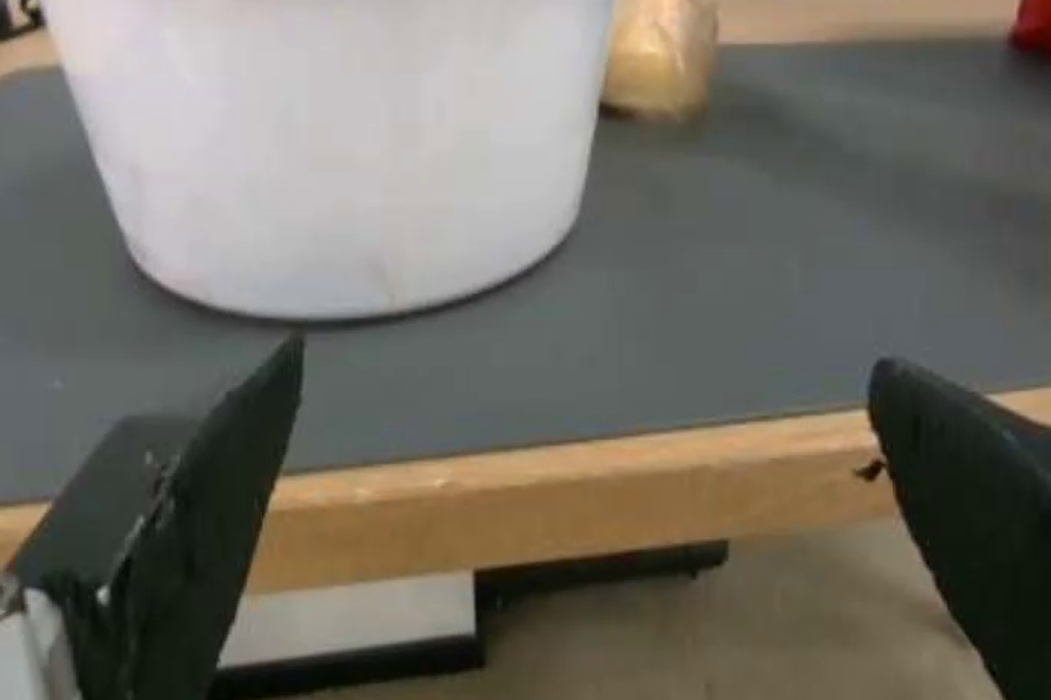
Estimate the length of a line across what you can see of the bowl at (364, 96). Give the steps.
Real span ≈ 17.7 cm
Edges: (58, 56), (594, 126)
Apparent span = √((594 - 58)² + (126 - 56)²) = 541 px
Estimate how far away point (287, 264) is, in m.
0.235
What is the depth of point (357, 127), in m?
0.215
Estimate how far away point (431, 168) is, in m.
0.229
